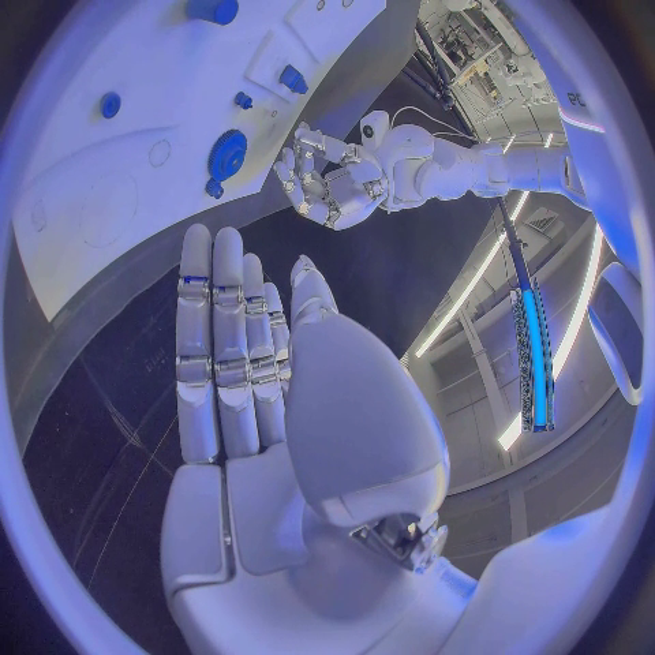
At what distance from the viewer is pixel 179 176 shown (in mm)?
144

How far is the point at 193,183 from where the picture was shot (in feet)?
0.561

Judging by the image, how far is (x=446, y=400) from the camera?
2.144m

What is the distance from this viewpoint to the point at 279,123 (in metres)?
0.226

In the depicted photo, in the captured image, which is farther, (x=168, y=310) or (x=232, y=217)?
(x=168, y=310)

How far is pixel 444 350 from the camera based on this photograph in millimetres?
2478

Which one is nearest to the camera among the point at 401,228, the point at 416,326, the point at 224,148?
the point at 224,148

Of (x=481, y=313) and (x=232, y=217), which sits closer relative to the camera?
(x=232, y=217)

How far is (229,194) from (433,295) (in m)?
1.309

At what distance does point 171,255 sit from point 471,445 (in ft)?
8.635

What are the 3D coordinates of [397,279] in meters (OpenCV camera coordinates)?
(0.500, -0.250, 1.122)

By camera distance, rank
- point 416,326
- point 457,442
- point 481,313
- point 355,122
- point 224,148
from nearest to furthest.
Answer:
1. point 224,148
2. point 355,122
3. point 416,326
4. point 457,442
5. point 481,313

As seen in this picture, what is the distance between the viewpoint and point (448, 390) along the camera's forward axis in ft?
7.209

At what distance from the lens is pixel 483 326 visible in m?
2.005

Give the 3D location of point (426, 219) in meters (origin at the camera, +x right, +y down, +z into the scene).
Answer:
(0.650, -0.534, 0.950)

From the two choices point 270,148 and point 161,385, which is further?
point 161,385

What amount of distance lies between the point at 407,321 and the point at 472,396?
160.4 centimetres

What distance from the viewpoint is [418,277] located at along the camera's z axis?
1.120 m

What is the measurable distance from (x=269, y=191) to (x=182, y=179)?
0.283m

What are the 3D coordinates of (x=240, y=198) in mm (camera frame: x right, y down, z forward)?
(-158, -203, 308)

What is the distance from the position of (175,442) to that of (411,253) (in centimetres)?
144.1

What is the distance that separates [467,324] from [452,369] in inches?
23.71

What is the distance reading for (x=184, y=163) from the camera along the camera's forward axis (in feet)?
0.455
